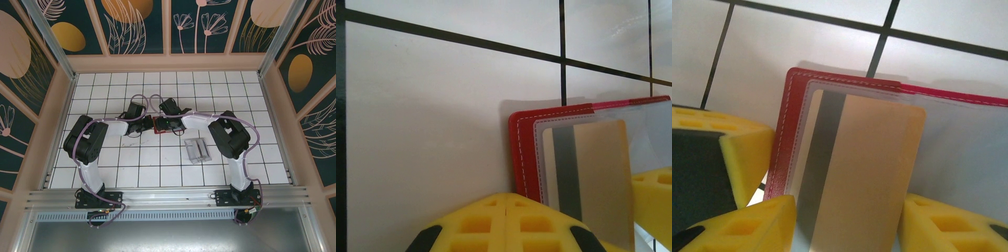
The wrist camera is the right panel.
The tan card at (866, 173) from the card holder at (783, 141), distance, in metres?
0.045 m
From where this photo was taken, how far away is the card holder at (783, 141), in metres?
0.106 m
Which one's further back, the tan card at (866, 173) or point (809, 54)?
Point (809, 54)
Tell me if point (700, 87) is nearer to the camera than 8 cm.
No
